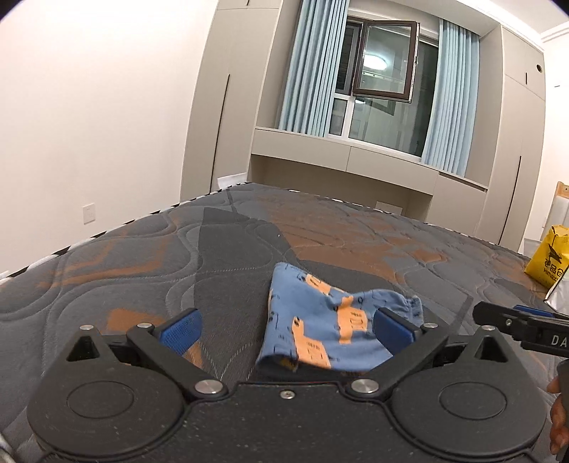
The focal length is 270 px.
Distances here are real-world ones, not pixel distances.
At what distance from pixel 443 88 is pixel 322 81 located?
3.674ft

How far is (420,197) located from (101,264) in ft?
6.871

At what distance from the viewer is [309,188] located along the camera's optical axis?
2.199 metres

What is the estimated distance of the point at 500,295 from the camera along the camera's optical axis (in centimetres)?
56.9

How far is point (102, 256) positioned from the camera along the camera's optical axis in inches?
14.95

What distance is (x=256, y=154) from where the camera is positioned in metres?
1.914

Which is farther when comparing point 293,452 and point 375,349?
point 375,349

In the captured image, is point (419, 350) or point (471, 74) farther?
point (471, 74)

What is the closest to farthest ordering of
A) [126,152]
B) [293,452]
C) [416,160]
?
[293,452] → [126,152] → [416,160]

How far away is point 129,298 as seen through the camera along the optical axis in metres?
0.300

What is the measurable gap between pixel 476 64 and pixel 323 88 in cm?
162.0

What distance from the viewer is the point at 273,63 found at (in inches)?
66.85

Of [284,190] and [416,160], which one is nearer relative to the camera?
[284,190]

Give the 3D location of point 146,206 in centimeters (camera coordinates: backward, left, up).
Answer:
(-161.3, 97.6, 26.6)

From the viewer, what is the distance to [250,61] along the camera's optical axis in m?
1.593

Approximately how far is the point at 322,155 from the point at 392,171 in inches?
20.06

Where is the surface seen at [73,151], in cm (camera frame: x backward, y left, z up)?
(-91.6, 106.3, 45.9)

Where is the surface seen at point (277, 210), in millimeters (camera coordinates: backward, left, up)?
(-915, 43, 121)

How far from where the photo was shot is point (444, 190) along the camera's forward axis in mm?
1689

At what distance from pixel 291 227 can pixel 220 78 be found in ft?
5.221

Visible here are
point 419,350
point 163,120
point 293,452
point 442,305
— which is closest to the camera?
point 293,452

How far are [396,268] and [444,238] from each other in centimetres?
64.8

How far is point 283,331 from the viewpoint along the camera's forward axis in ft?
0.832
